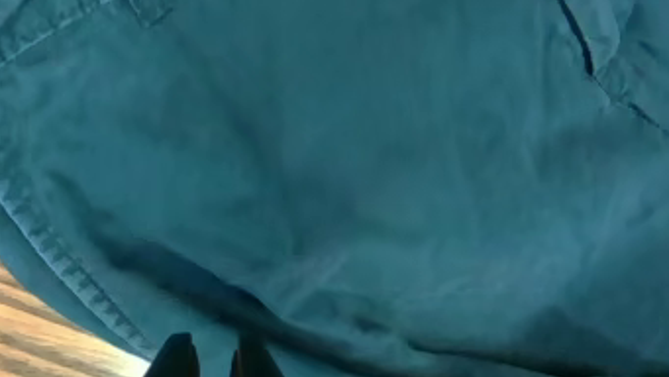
estimated depth of the point at (63, 110) = 16.4 cm
the point at (95, 69) depth estimate = 16.5 cm
distance from camera to the point at (120, 97) = 17.0 cm
the point at (242, 364) vs the point at (85, 75) closest = The point at (242, 364)
measured depth of the point at (69, 71) = 16.2 cm
measured depth of the point at (173, 372) = 7.8 cm
dist the point at (242, 364) to the point at (173, 372) = 0.9 cm
